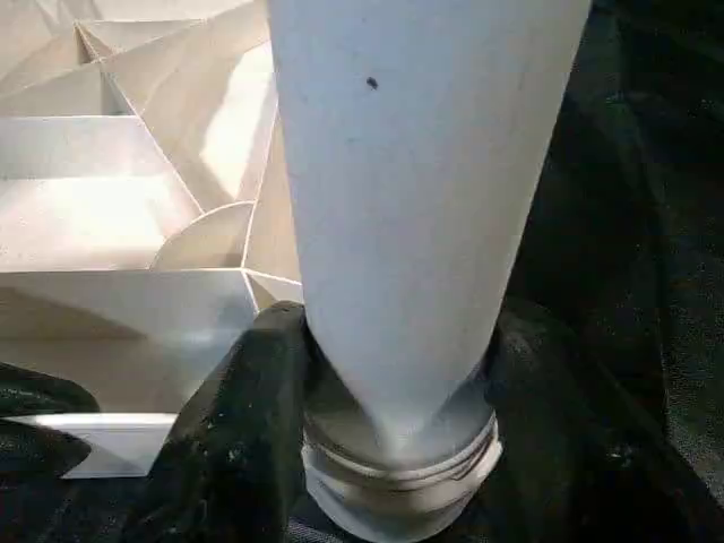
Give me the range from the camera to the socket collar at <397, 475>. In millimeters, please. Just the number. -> 98
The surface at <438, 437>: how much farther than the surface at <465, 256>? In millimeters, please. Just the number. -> 29
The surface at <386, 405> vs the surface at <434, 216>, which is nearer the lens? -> surface at <434, 216>
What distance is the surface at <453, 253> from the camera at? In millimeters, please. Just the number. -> 66
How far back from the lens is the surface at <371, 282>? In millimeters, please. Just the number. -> 69
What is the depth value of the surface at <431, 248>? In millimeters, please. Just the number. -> 64
